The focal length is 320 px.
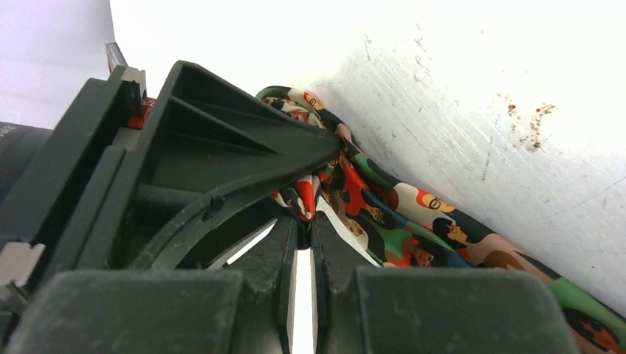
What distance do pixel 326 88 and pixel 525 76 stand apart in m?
0.089

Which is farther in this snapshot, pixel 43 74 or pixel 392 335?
pixel 43 74

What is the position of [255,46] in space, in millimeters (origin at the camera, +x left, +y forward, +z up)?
(35, 202, 83)

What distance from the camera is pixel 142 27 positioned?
15.35 inches

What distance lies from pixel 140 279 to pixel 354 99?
0.131 m

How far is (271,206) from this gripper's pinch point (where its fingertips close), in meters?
0.018

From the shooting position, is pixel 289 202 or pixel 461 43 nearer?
pixel 461 43

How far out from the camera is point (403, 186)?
135mm

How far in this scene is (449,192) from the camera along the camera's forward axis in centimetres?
12.4

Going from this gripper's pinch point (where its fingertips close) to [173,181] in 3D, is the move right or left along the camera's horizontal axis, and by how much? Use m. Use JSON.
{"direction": "left", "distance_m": 0.043}

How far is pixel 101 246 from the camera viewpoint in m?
0.074

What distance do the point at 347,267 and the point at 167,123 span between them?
8.3 centimetres

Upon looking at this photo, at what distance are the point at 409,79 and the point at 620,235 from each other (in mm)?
80

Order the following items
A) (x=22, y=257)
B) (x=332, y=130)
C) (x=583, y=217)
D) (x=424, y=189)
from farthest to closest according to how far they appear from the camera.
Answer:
(x=332, y=130)
(x=424, y=189)
(x=583, y=217)
(x=22, y=257)

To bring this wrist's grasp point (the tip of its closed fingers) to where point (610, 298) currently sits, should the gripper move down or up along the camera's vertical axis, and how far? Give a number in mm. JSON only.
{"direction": "down", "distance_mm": 17}

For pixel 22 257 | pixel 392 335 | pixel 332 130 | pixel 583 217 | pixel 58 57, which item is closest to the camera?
pixel 392 335

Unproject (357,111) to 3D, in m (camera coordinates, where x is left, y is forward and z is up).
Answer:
(-0.022, 0.150, 0.030)

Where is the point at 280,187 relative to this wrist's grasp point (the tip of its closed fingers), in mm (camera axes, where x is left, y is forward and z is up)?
(10, -17, 14)

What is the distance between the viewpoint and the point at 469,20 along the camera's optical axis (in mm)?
101

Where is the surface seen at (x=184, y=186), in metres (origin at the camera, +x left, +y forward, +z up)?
(0.042, 0.108, -0.003)

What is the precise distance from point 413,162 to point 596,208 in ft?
0.197

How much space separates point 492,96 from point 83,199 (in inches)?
4.79

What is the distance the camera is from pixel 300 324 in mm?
269

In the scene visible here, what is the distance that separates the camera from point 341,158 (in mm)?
156

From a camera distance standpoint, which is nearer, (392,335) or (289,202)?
(392,335)

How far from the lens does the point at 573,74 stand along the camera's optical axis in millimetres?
85

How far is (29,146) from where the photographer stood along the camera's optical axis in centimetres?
9.7
